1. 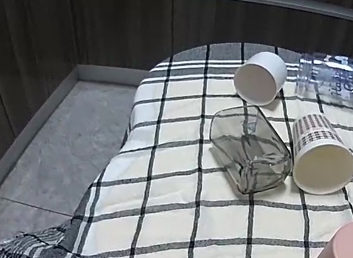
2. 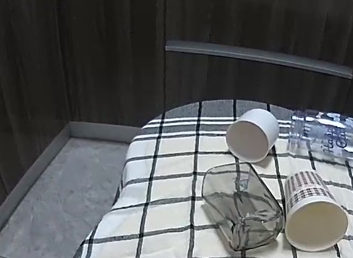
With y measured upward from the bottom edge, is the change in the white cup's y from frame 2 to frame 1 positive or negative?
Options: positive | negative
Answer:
positive
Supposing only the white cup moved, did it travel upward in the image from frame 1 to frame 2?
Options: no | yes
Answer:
no
